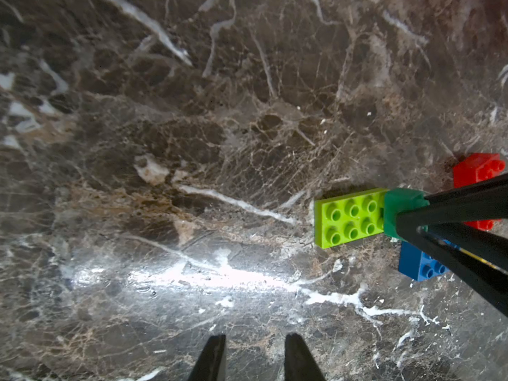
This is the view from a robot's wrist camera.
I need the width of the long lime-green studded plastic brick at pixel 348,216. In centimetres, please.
3.2 cm
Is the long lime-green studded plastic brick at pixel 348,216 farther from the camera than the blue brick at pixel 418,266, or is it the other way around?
The blue brick
